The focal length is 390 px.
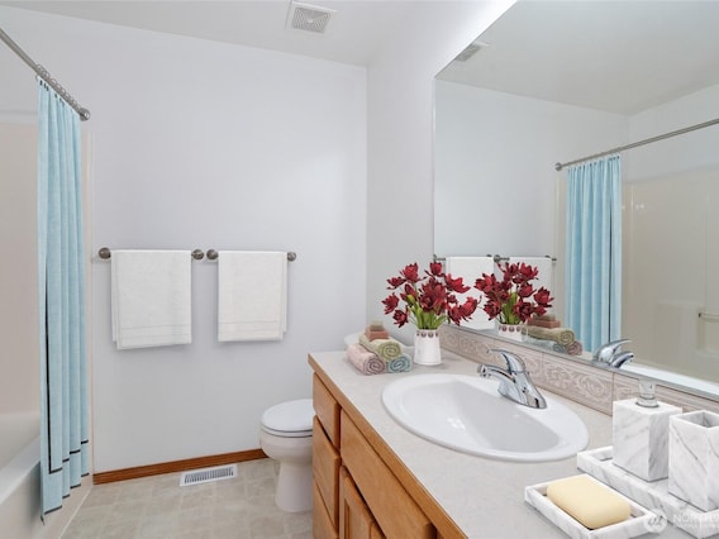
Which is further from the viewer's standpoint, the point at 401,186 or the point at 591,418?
the point at 401,186

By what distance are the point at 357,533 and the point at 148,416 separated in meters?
1.57

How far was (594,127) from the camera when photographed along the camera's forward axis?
3.47 feet

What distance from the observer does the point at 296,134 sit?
2321mm

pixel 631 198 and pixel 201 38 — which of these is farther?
pixel 201 38

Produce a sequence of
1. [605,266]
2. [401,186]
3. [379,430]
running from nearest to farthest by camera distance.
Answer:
1. [379,430]
2. [605,266]
3. [401,186]

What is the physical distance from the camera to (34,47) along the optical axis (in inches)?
74.3

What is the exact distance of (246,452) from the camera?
88.4 inches

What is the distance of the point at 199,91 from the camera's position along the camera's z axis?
2143mm

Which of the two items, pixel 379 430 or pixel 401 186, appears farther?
pixel 401 186

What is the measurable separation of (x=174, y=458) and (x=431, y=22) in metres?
2.56

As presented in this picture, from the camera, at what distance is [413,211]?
1910 millimetres

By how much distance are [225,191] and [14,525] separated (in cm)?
163

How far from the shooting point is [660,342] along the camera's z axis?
2.89ft

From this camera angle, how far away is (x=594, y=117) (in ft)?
3.49

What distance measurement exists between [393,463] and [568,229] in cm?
84

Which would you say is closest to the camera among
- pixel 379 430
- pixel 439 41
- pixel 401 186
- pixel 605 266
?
pixel 379 430

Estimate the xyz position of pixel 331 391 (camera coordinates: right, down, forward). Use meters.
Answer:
(-0.09, 0.40, 1.27)

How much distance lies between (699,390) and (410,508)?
24.0 inches

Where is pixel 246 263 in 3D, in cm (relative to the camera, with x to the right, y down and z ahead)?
(-63, -3, 217)

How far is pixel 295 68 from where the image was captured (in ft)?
7.59

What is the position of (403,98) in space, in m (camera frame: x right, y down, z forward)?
(0.22, -0.88, 2.00)

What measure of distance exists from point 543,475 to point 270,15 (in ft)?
7.20
